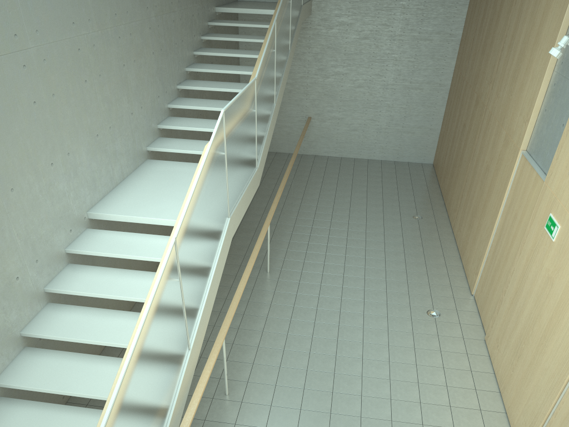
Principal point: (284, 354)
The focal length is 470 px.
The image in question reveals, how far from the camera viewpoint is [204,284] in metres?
4.26

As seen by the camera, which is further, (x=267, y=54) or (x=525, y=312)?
(x=267, y=54)

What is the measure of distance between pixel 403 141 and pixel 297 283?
6324 mm

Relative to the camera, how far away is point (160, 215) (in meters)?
5.02

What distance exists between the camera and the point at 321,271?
7.33 meters

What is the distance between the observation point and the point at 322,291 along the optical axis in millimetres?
6899

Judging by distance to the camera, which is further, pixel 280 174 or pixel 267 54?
pixel 280 174

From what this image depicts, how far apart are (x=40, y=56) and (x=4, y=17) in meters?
0.45

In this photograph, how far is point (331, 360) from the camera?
5.72 m

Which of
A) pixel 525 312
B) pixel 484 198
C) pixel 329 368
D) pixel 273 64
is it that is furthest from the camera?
pixel 484 198

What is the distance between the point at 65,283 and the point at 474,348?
477 cm

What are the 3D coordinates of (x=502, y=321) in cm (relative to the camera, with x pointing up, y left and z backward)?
(39, -256, -556)

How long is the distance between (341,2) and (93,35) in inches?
277

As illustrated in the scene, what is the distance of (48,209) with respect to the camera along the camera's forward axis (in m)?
4.38

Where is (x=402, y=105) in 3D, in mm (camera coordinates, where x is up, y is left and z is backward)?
(5651, -2676, -10698)

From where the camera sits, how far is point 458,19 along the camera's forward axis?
9577 mm

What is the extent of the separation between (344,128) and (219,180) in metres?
8.04

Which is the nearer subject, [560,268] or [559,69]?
[560,268]

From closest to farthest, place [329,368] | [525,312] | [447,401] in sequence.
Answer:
[525,312] → [447,401] → [329,368]

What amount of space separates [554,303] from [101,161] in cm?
486

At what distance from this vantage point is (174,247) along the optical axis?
133 inches

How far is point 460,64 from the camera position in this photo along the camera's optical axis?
376 inches

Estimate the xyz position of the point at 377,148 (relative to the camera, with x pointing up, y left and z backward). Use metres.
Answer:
(4.96, -2.23, -11.36)
